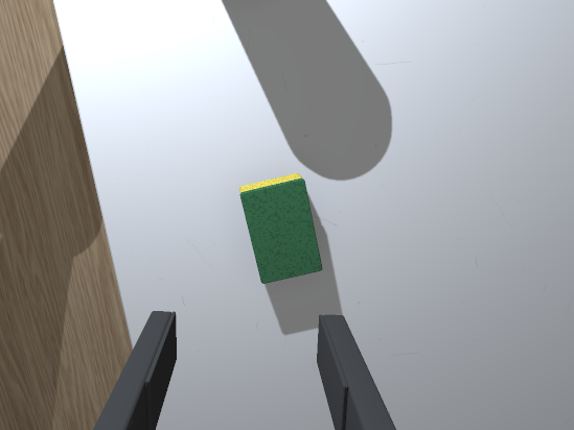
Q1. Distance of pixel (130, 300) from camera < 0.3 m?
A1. no

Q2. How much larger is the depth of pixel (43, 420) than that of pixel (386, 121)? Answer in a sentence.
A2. The range offset of pixel (43, 420) beyond pixel (386, 121) is 0.843 m.

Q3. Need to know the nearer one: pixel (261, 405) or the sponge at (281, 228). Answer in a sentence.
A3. Weighing pixel (261, 405) against the sponge at (281, 228) for camera distance, the nearer is the sponge at (281, 228).

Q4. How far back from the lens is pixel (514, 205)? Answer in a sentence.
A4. Pixel (514, 205) appears at a camera distance of 0.497 m.

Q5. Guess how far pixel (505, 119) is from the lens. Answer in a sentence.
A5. The distance between the lens and pixel (505, 119) is 0.468 m.

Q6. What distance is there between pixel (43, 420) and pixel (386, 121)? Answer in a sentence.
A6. Going straight from pixel (43, 420) to pixel (386, 121) covers 1.442 m.

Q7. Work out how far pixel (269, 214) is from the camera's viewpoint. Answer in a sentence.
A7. The camera is separated from pixel (269, 214) by 0.426 m.

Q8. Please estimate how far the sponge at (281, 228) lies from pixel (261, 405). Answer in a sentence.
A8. The sponge at (281, 228) and pixel (261, 405) sit about 0.246 m from each other.

